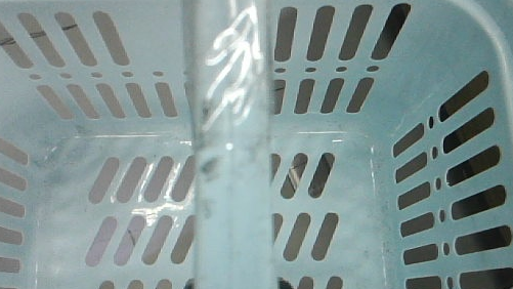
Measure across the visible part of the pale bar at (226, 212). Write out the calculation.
True size ≈ 1.3 cm
Opposite edges: (195, 213), (271, 211)
Size in the image = √((271 - 195)² + (213 - 211)²) = 76 px
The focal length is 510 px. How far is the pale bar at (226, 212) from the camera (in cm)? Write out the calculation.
Depth = focal length · true size / size in the image = 510 · 1.3 / 76 = 8.7 cm
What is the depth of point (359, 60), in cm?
26.8
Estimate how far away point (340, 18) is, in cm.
23.3
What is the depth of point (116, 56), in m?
0.262
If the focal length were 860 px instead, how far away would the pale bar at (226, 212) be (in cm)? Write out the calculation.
Depth = focal length · true size / size in the image = 860 · 1.3 / 76 = 14.7 cm
